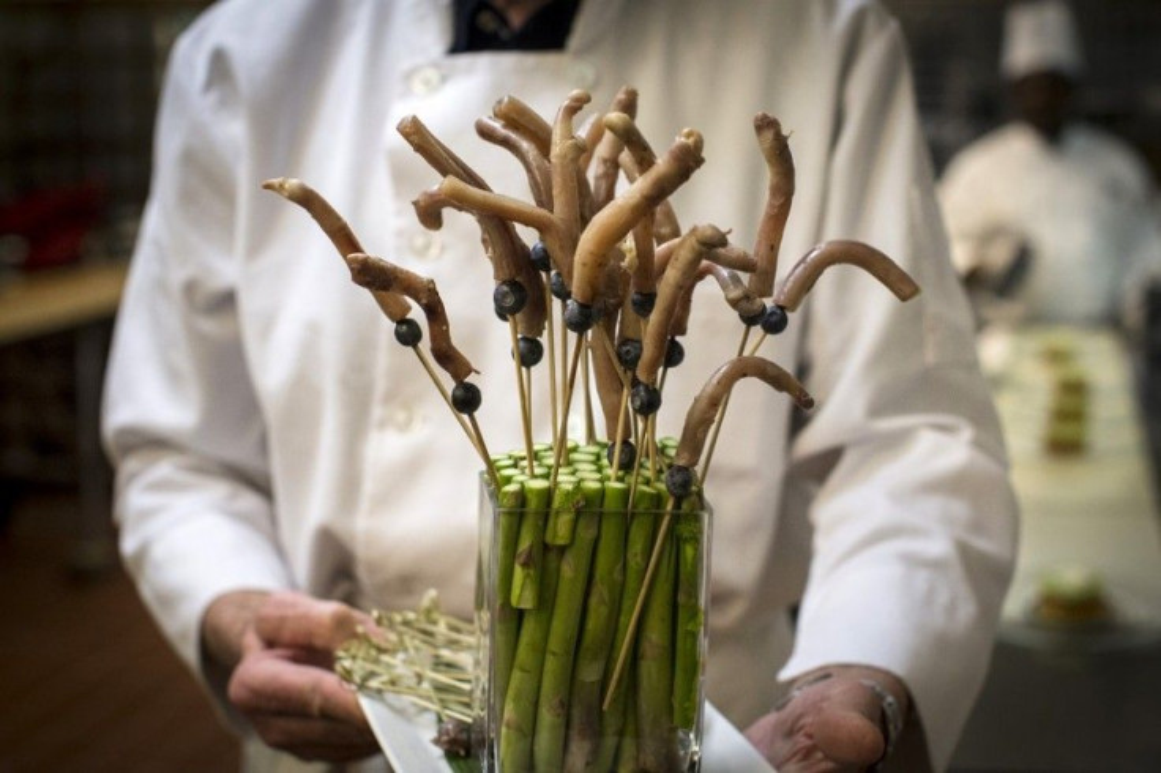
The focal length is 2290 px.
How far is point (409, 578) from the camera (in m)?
1.85
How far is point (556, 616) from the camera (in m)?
1.46
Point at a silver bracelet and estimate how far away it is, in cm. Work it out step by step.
Position in the image: (887, 713)
Opposite edges: (877, 682), (890, 754)
Span in pixels = √((890 − 877)² + (754 − 682)²) = 73 px
Actual span ≈ 5.3 cm
Depth = focal length × actual span ÷ span in pixels = 2290 × 5.3 ÷ 73 = 166.3 cm
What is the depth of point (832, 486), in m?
1.84
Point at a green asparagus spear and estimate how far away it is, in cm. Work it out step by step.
Position in the image: (625, 614)
Opposite edges: (606, 769), (647, 488)
Span in pixels = √((647 − 606)² + (769 − 488)²) = 284 px
Actual span ≈ 18.0 cm
Depth = focal length × actual span ÷ span in pixels = 2290 × 18.0 ÷ 284 = 145.1 cm
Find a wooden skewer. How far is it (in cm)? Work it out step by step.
Position in the image: (641, 603)
Opposite edges: (606, 710), (650, 417)
Span in pixels = √((650 − 606)² + (710 − 417)²) = 296 px
Actual span ≈ 18.8 cm
Depth = focal length × actual span ÷ span in pixels = 2290 × 18.8 ÷ 296 = 145.4 cm
